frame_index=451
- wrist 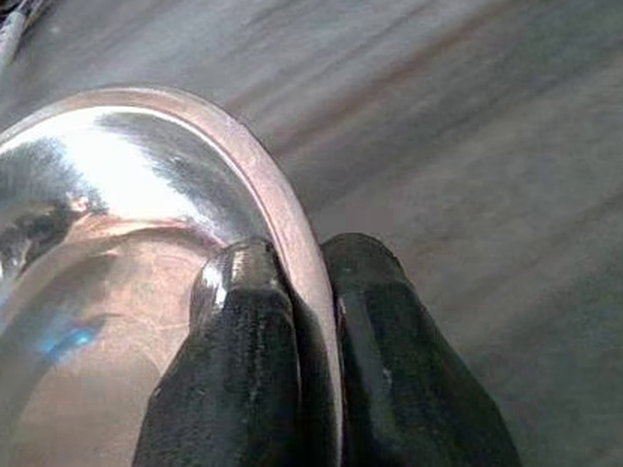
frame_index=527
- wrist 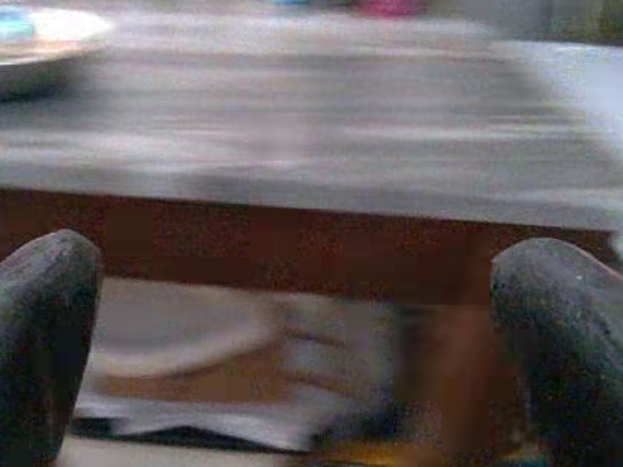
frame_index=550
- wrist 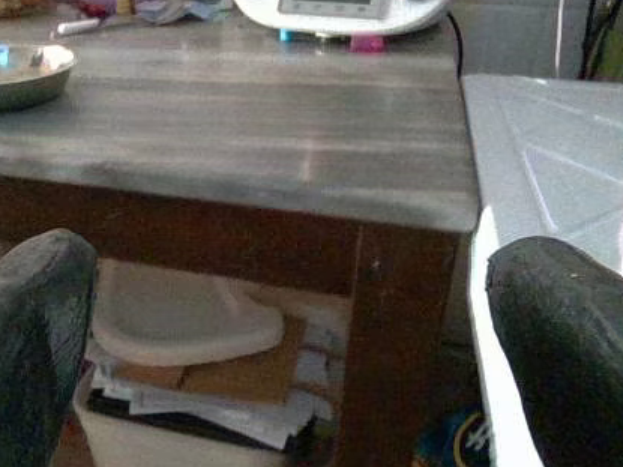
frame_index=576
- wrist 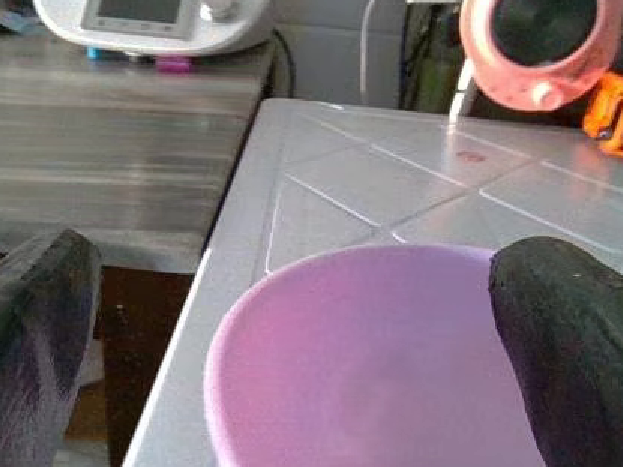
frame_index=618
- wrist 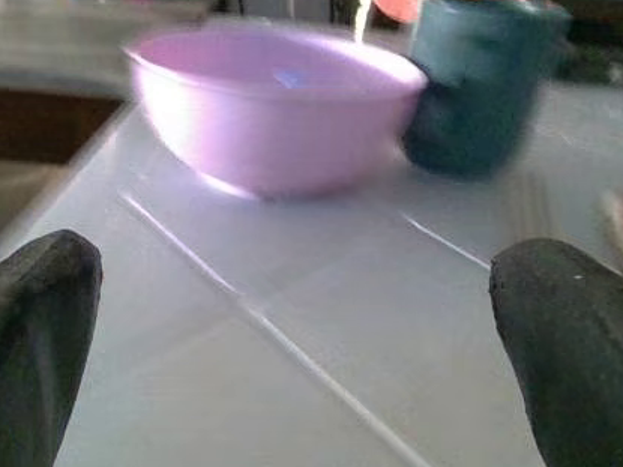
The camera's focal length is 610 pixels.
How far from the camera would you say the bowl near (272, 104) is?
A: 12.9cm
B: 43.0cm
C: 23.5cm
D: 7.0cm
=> C
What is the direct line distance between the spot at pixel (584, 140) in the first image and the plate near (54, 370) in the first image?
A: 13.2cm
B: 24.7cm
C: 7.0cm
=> A
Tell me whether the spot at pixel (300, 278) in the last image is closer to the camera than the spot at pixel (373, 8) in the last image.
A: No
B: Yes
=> B
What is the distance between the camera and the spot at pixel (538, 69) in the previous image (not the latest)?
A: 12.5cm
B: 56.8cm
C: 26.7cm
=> B
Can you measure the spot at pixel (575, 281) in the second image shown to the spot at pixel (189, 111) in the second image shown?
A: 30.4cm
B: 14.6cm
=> A
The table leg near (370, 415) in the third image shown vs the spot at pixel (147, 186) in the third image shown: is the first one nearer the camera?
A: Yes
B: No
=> B
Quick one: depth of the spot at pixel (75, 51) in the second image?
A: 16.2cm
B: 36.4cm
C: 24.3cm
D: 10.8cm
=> B
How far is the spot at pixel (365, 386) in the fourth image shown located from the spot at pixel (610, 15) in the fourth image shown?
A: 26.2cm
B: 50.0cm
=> B
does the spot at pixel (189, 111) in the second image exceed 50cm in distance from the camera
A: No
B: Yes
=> A
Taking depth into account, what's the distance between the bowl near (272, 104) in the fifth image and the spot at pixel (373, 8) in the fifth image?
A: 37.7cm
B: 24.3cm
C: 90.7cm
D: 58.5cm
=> D
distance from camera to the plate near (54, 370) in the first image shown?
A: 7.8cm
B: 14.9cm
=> B
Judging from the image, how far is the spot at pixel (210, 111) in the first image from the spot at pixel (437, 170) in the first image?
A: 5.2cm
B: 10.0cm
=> A
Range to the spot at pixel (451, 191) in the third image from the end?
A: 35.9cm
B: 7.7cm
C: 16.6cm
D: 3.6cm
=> A
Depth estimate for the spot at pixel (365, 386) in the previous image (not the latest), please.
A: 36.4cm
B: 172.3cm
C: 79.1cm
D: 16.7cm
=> D
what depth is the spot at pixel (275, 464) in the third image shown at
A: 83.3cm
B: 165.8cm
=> A
